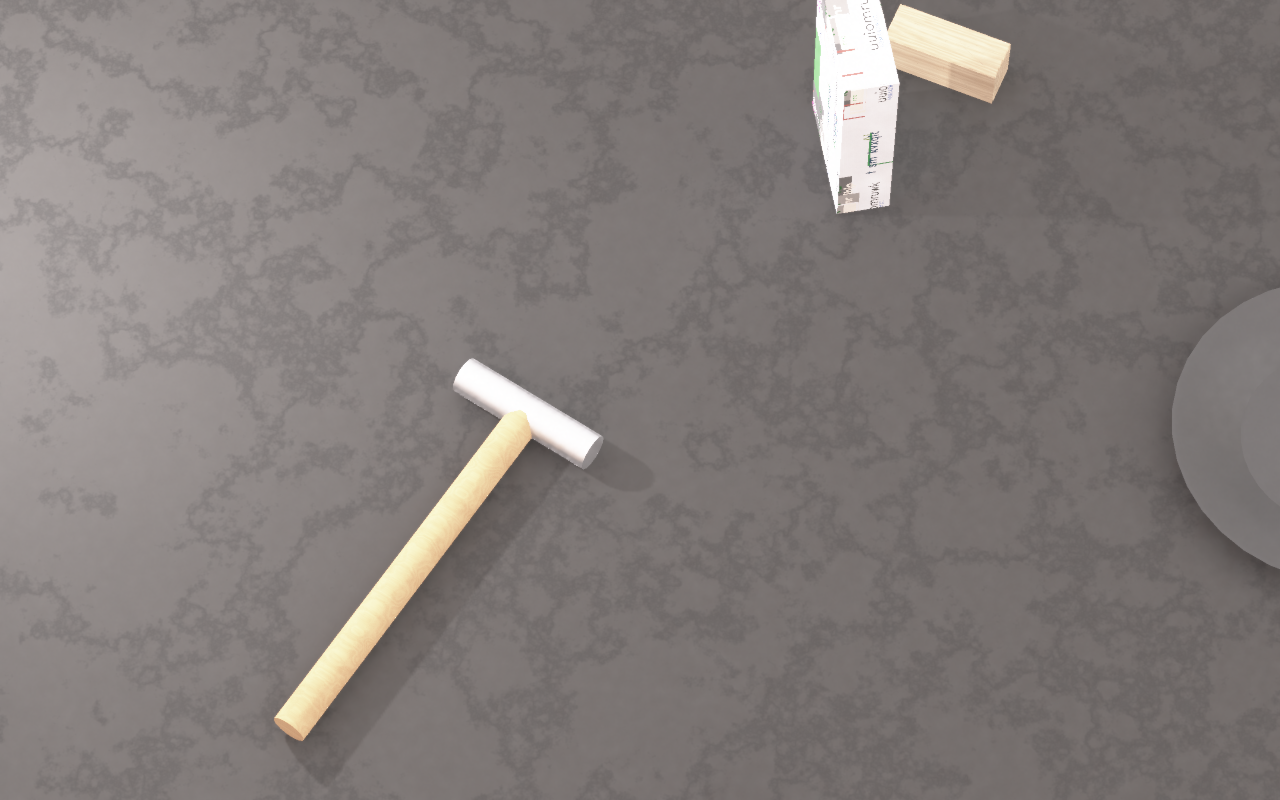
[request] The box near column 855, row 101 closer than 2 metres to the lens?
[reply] nope
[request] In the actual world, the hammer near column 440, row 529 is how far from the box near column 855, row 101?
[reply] Around 0.41 metres.
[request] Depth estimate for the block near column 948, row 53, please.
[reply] Looks like 3.08 metres.
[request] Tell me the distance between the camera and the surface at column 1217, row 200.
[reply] Around 3.07 metres.
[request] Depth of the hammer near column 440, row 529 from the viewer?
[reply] 2.94 metres, roughly.
